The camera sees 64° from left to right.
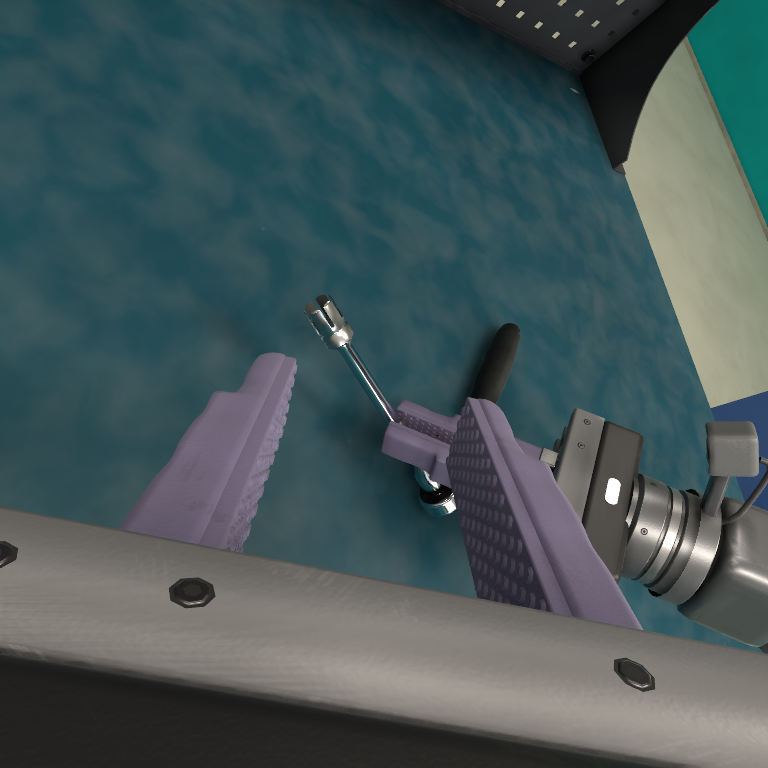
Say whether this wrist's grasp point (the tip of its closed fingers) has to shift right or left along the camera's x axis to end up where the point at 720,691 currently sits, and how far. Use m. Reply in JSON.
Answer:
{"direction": "right", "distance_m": 0.042}

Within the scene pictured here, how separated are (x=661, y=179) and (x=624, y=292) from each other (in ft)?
9.441

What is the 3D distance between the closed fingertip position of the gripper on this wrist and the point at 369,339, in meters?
0.294

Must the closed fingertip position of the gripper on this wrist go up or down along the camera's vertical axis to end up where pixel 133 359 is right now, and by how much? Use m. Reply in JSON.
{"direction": "up", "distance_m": 0.023}

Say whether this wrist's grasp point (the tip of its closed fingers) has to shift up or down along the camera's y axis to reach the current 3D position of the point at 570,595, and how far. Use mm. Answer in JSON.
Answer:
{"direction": "down", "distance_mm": 25}

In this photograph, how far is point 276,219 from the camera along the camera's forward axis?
1.509ft

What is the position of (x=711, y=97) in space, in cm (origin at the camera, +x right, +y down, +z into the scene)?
(227.8, -199.3, 425.1)

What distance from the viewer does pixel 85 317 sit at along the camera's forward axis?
349mm

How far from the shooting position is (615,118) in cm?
86.3

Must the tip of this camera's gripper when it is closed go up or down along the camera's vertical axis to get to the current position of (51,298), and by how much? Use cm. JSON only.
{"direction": "up", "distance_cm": 5.7}

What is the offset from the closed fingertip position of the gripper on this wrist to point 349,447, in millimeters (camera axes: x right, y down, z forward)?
(-21, 36, 245)

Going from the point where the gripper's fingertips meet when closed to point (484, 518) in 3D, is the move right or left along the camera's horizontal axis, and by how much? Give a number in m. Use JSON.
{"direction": "right", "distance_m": 0.026}

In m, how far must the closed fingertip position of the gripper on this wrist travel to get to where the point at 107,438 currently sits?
0.211

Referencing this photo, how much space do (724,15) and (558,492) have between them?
5.298m

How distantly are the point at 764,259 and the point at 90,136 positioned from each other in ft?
14.239

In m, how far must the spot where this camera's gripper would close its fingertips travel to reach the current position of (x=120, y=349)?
0.229

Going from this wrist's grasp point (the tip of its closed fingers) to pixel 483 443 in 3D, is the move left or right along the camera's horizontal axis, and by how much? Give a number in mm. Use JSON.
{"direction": "right", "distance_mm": 28}

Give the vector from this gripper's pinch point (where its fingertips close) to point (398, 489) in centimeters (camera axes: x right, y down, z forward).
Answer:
(1.4, 6.8, 25.9)

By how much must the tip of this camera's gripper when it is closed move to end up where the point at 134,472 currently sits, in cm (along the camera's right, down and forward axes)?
(-13.5, 4.0, 15.2)

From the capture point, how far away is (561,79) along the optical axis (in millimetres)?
865
